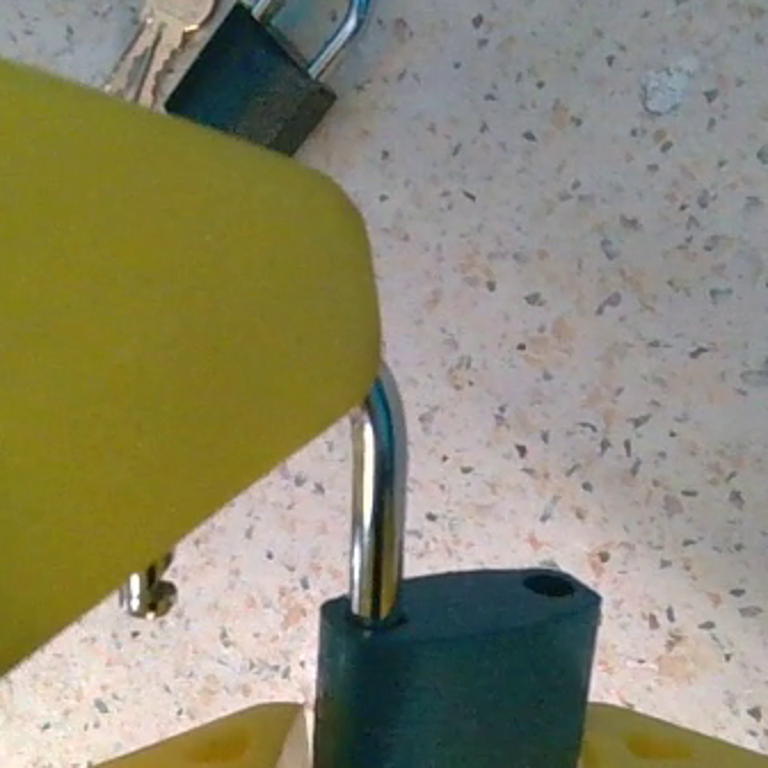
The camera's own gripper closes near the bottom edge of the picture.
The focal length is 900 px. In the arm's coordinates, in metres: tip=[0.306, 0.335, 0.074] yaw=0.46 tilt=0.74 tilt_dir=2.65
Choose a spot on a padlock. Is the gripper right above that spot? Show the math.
Padlock: pixel (453, 675)
Where the gripper would land: (432, 748)
Gap right in the picture ≈ 0.009 m
Gap up in the picture ≈ 0.010 m
Picture right, in the arm's axes = (cos(yaw), sin(yaw)) = (cos(0.46), sin(0.46)) = (0.896, 0.444)
Picture up, in the arm's axes = (-sin(yaw), cos(yaw)) = (-0.444, 0.896)
Move = gap right · picture right + gap up · picture up = 0.009 · (0.896, 0.444) + 0.010 · (-0.444, 0.896) = (0.004, 0.013) m
New position = tip + move = (0.306, 0.335) + (0.004, 0.013) = (0.310, 0.348) m
Distance to move = √(0.004² + 0.013²) = 0.014 m
Lined up (within 0.02 m)? 0.014 < 0.02, so yes
